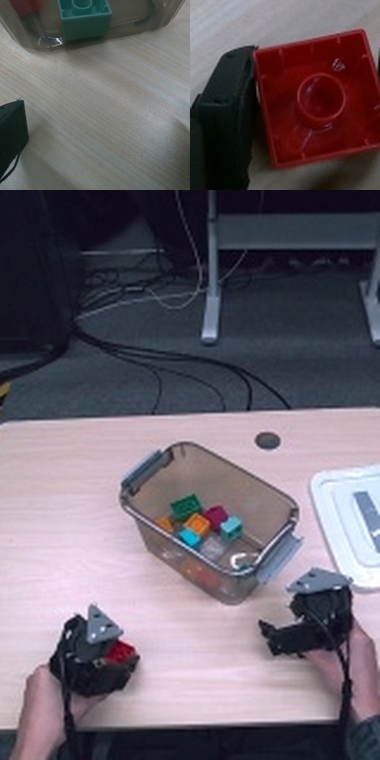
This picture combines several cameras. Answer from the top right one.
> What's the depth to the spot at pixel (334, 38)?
8.9 cm
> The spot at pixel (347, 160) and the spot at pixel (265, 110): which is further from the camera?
The spot at pixel (347, 160)
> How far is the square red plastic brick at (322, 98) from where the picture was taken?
9.1 cm
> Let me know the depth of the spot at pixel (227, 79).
8.1 cm
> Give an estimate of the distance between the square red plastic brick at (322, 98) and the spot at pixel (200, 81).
4.6 cm
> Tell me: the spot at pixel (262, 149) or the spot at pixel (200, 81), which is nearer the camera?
The spot at pixel (262, 149)
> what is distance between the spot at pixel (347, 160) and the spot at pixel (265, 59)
4.2 cm
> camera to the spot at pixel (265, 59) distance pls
9.2 cm
